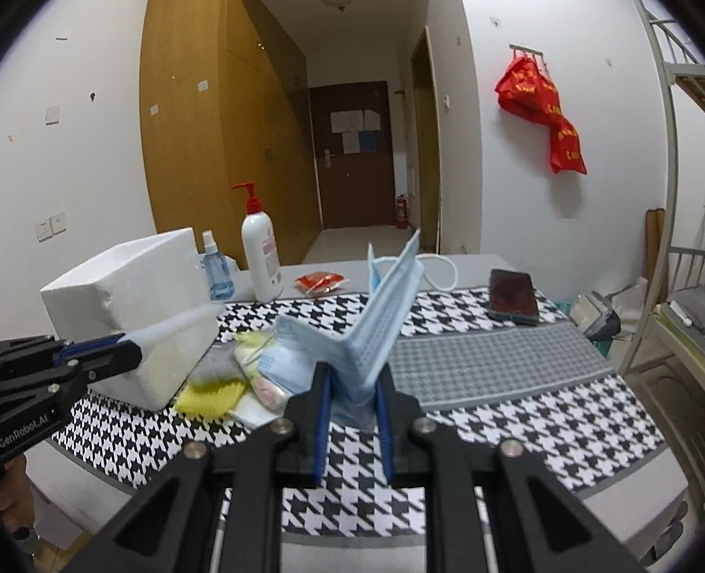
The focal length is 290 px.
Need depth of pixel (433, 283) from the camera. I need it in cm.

Approximately 46.9 cm

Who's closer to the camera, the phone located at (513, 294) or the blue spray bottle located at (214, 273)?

The phone

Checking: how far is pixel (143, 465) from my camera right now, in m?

Approximately 0.177 m

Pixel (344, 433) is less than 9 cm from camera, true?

No

